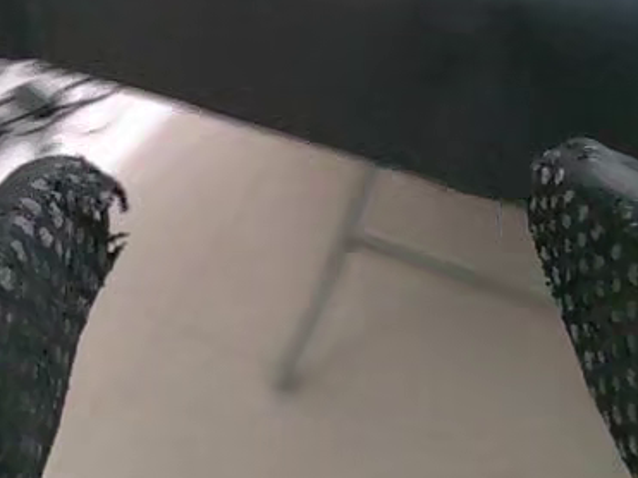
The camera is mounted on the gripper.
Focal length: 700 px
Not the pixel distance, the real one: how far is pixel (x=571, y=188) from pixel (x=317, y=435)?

The vector from pixel (x=571, y=188) to pixel (x=317, y=435) has a length of 77.9 centimetres.

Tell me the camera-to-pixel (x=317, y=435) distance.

The distance between the lens and pixel (x=317, y=435) is 83.3 centimetres.

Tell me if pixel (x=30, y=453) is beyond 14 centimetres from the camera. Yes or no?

no

